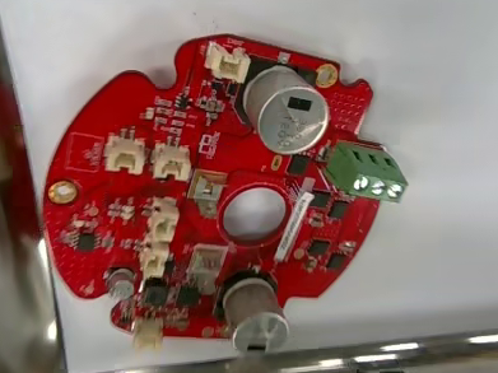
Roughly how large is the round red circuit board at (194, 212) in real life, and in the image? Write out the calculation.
Physical size: about 9.1 cm
Endpoints: (110, 321), (315, 58)
Apparent size = sqrt((315 - 110)^2 + (321 - 58)^2) = 333 px
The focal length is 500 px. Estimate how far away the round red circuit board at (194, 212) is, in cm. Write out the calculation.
Distance from the camera = focal length * physical size / apparent size = 500 * 9.1 / 333 = 13.7 cm
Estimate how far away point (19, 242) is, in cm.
13.4
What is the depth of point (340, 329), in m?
0.166
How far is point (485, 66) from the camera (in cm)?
13.2
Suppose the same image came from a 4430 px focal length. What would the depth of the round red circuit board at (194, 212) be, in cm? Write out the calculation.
Distance from the camera = focal length * physical size / apparent size = 4430 * 9.1 / 333 = 121.1 cm
